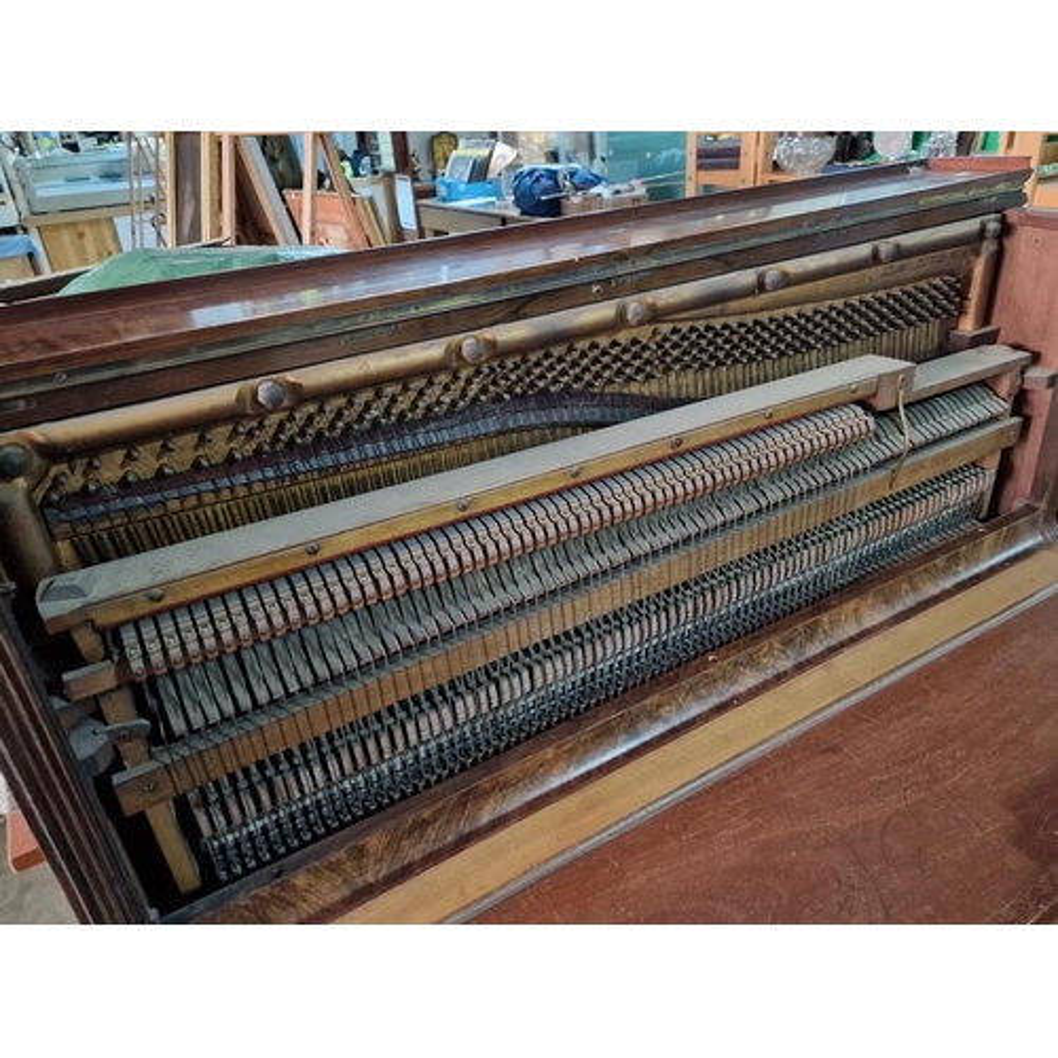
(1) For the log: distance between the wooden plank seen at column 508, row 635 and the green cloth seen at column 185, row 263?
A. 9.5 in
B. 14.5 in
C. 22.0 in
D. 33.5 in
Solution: D
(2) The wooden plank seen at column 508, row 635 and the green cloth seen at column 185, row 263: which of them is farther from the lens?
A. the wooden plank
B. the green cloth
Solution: B
